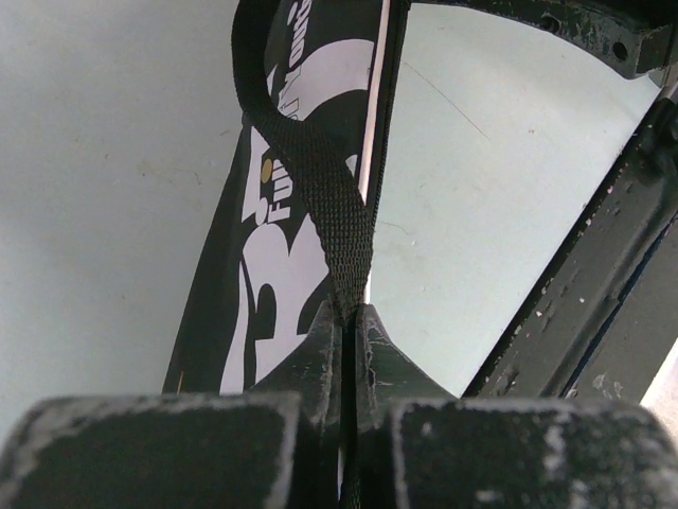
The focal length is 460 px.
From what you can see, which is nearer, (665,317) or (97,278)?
(97,278)

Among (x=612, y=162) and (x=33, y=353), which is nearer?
(x=33, y=353)

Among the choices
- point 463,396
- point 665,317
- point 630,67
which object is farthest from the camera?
point 665,317

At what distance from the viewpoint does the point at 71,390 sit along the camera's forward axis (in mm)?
285

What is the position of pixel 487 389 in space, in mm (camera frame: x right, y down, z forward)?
(108, 98, 326)

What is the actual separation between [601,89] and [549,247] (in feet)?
0.452

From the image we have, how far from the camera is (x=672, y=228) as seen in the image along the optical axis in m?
0.355

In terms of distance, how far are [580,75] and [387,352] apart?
13.91 inches

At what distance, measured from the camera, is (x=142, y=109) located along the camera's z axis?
299 mm

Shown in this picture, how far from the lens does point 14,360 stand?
0.280 meters

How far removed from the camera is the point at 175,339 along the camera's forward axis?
296 millimetres

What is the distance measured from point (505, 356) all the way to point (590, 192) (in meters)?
0.147

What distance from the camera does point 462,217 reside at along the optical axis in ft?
1.088

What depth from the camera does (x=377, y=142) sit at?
16.6cm

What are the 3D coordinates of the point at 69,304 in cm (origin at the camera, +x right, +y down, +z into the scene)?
(-16.6, 3.1, 28.7)

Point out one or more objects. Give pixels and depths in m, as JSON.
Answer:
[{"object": "black base bar", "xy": [606, 255], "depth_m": 0.347}, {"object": "lettered bag", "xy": [267, 265], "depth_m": 0.188}]

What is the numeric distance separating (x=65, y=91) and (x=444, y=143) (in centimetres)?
25.4

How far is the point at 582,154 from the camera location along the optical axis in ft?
1.149
